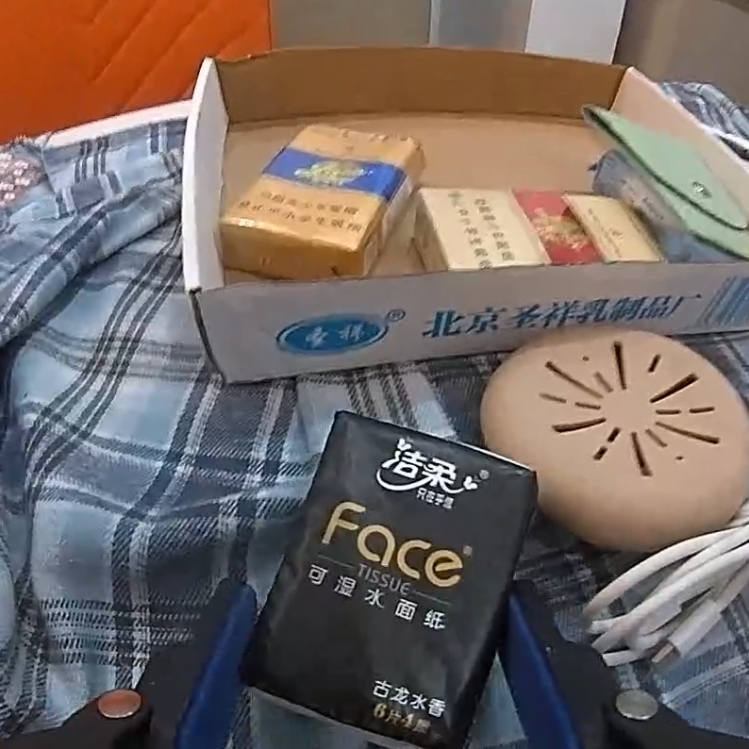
- What is the depth of the round beige disc relative to the cardboard box near <491, 117>, as seen from the camera: farther or closer?
= closer
- Considering only horizontal position, should the cardboard box near <491, 117> be moved right or left to be centred in the frame?
= left
- would the black tissue pack travel farther from the camera or closer to it on its way to the cardboard box near <491, 117>?
= farther
